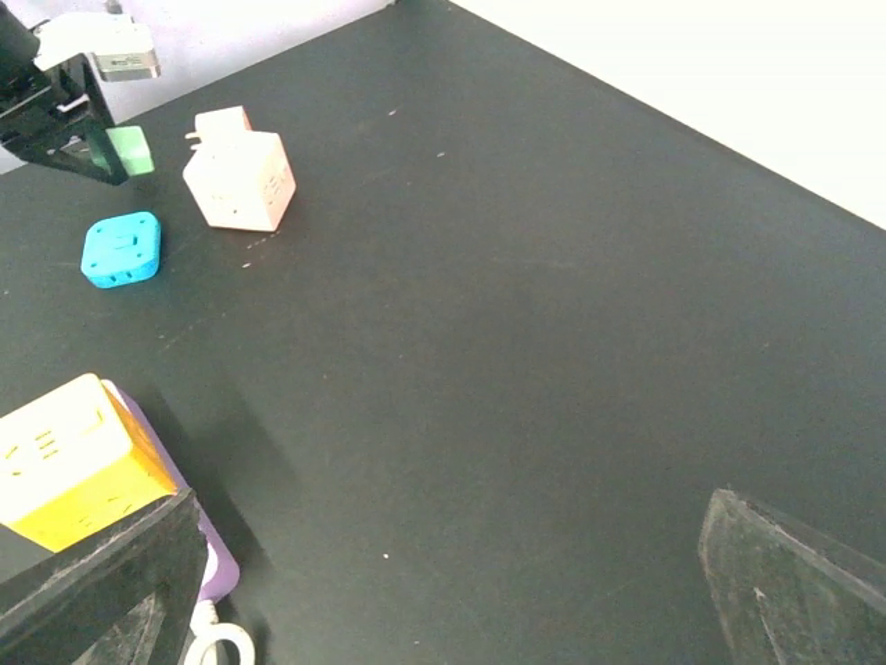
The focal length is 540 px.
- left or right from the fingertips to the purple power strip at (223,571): left
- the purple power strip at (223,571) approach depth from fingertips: 5.0 in
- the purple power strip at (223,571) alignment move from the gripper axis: 4.7 in to the left / 6.5 in down
